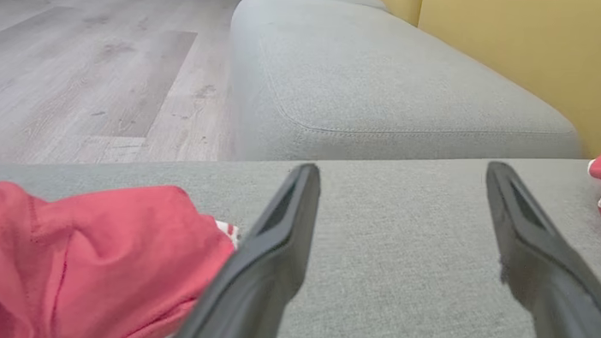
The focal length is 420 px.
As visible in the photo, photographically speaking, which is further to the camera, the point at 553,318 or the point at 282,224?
the point at 282,224

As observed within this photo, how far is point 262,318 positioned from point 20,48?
6.614 feet

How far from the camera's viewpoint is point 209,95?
4.900 feet

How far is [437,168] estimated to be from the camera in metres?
0.398

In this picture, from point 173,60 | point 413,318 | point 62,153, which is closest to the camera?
point 413,318

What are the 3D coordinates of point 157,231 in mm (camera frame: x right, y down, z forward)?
(-66, 29, 221)

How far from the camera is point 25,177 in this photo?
0.354m

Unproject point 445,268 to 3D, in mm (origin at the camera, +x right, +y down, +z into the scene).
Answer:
(92, 64, 259)

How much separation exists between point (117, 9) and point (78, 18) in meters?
0.311

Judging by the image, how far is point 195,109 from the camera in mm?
1396

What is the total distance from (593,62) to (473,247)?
0.642m

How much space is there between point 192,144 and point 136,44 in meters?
0.951

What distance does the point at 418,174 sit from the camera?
384mm

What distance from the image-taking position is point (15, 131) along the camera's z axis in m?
1.190

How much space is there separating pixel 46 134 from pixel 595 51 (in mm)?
1278

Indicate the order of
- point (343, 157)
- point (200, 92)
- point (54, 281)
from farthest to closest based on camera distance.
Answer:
point (200, 92)
point (343, 157)
point (54, 281)

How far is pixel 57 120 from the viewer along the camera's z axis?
126.4 cm

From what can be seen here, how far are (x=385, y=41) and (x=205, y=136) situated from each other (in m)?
0.572

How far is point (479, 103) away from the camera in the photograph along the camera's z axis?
650 mm

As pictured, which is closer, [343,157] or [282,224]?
[282,224]

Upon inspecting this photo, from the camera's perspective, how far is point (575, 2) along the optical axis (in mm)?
727

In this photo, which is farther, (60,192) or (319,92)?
(319,92)

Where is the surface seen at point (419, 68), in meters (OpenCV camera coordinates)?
(0.220, -0.189, 0.747)
